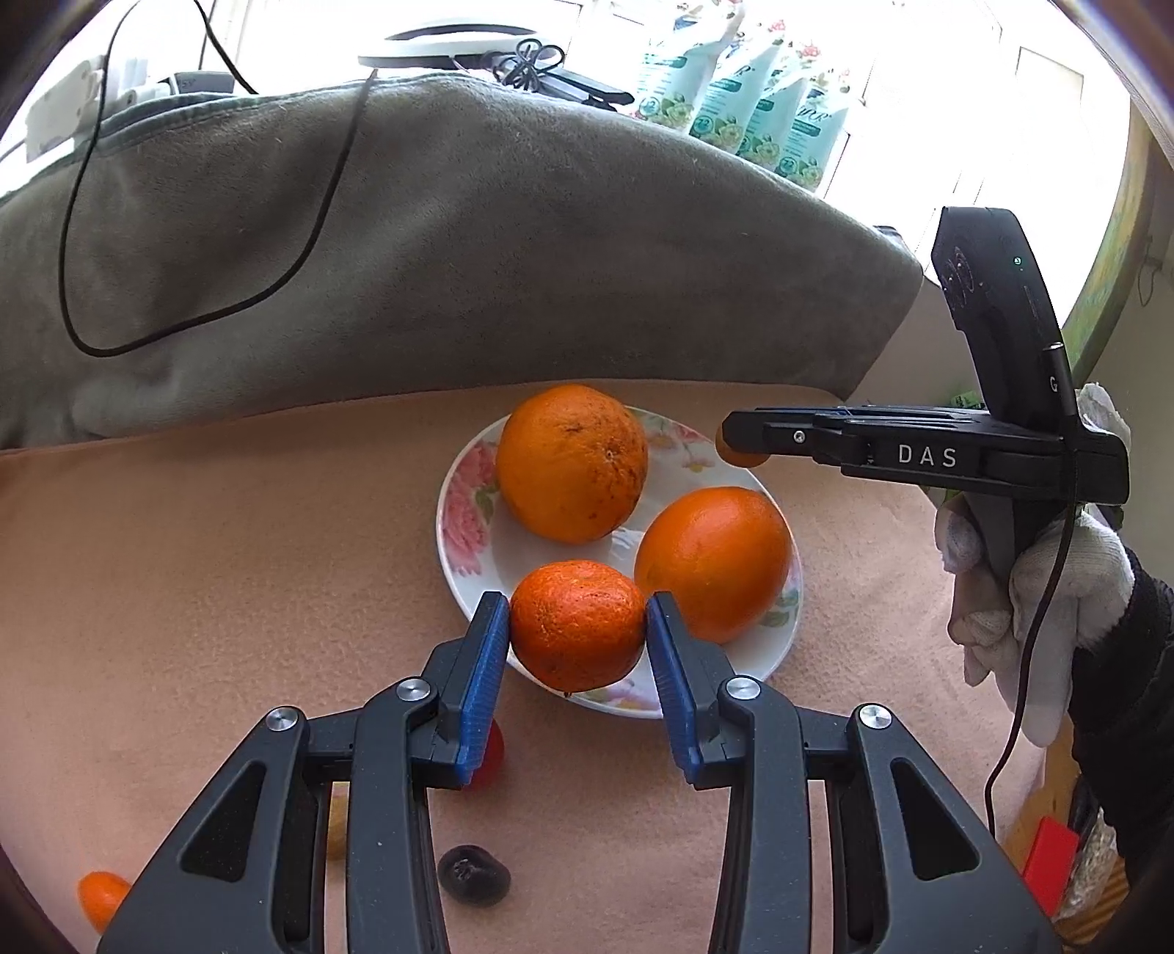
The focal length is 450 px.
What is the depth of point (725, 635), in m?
0.172
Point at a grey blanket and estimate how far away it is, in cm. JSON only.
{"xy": [503, 236], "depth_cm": 19.3}
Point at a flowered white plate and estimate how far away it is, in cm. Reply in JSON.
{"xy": [486, 551], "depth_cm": 19.2}
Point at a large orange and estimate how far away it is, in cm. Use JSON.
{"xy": [572, 452], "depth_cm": 18.2}
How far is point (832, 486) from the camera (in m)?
0.317
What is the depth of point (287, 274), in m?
0.148
